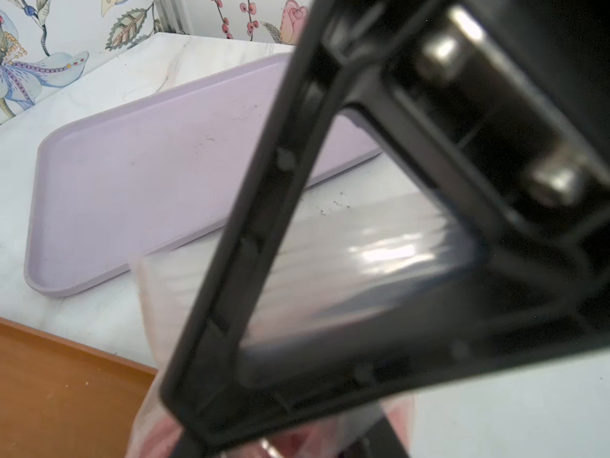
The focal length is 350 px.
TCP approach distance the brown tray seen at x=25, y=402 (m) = 0.054
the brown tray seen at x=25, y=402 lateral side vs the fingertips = left
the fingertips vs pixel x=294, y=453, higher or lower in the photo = higher
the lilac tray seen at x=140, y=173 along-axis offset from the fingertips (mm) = 224
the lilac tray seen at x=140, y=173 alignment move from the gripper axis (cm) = 13.6 to the left and 5.3 down
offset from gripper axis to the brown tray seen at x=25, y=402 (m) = 0.141 to the left and 0.097 down
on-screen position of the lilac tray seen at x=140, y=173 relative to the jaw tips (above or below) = above
